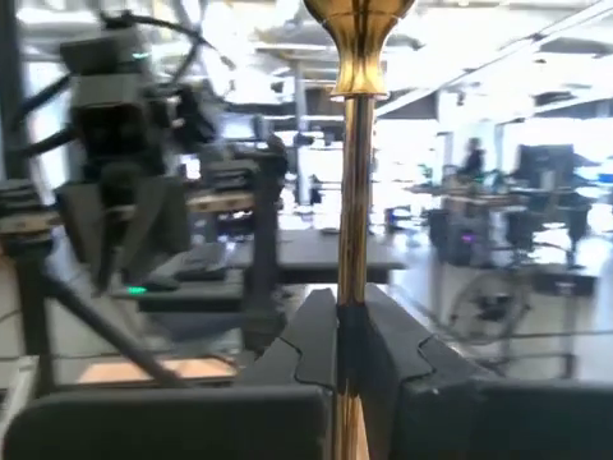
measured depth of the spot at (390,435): 0.070 meters
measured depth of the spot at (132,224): 0.269 meters
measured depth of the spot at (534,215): 4.412 meters
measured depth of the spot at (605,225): 4.773 meters
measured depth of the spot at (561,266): 4.189 meters
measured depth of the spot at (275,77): 4.971 meters
